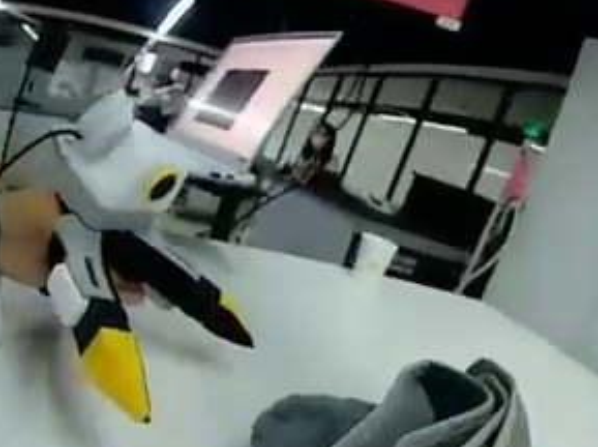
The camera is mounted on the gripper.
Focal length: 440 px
<question>What's the depth to the spot at [210, 61] in metres? Return JSON.</question>
<answer>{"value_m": 6.36}</answer>
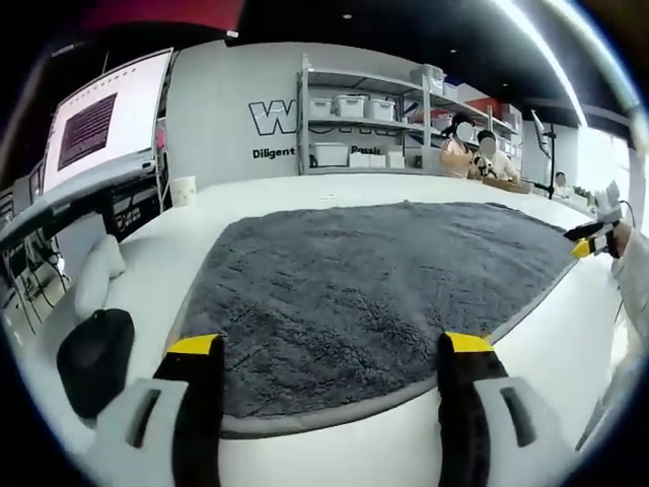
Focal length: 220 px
<question>What's the depth to the spot at [431, 99] in metres? Return JSON.</question>
<answer>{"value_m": 2.33}</answer>
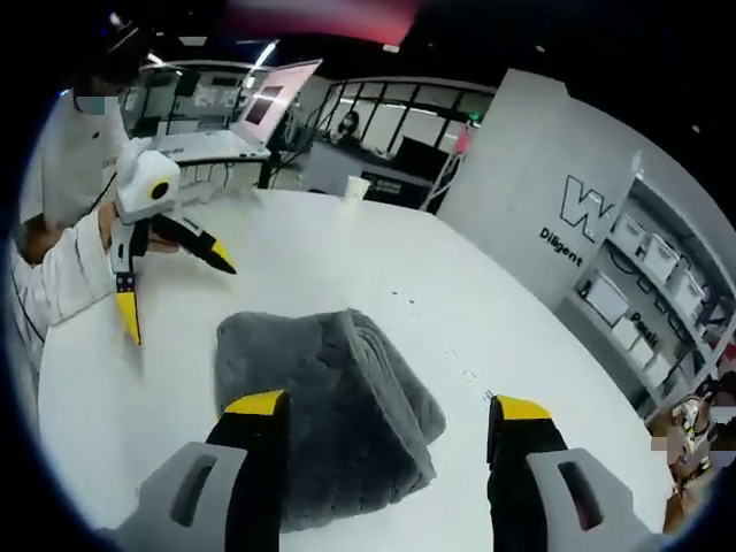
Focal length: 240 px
<question>What's the depth to the spot at [337, 197] in metres? Return JSON.</question>
<answer>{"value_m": 0.76}</answer>
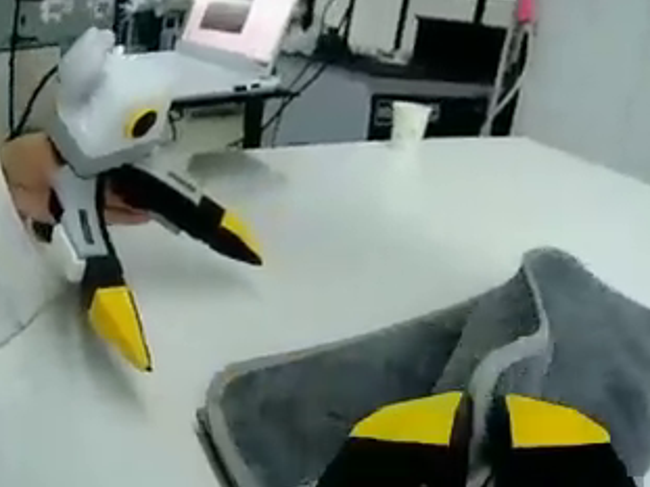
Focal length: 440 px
<question>What's the depth to the spot at [452, 72] in metres? Return JSON.</question>
<answer>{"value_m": 2.73}</answer>
